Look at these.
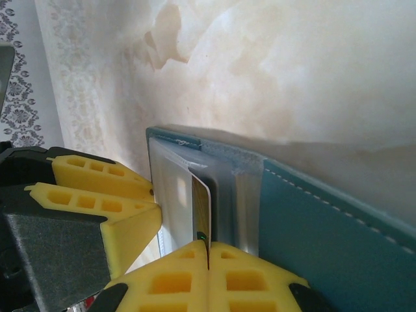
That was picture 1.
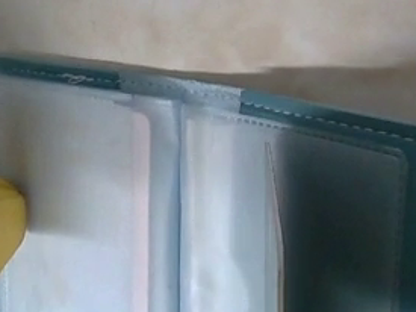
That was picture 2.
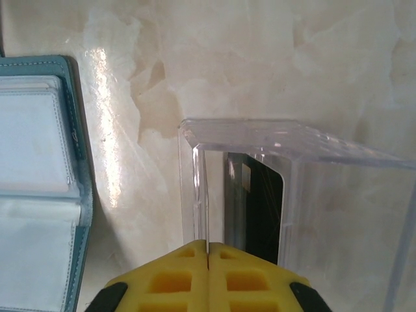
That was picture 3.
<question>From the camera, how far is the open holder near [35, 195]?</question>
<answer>~6.1 in</answer>
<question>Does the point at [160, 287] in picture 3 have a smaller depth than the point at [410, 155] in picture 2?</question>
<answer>yes</answer>
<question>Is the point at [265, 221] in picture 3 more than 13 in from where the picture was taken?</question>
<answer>no</answer>
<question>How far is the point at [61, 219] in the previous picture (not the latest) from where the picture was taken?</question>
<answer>~6.9 in</answer>
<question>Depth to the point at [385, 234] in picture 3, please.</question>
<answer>~5.5 in</answer>
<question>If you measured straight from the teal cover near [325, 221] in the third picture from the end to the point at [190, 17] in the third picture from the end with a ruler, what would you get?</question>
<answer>~3.7 in</answer>
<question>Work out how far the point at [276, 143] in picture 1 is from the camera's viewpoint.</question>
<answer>~3.2 in</answer>
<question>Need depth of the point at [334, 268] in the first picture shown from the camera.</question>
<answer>~2.4 in</answer>
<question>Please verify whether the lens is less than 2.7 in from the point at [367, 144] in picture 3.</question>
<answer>no</answer>
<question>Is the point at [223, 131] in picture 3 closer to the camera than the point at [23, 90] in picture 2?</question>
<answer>yes</answer>
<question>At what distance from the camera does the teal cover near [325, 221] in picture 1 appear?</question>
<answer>~2.4 in</answer>
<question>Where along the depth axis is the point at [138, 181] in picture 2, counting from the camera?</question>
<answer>~6.1 in</answer>
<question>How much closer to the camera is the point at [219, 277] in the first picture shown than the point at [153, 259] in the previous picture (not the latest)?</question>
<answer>3.6 in</answer>
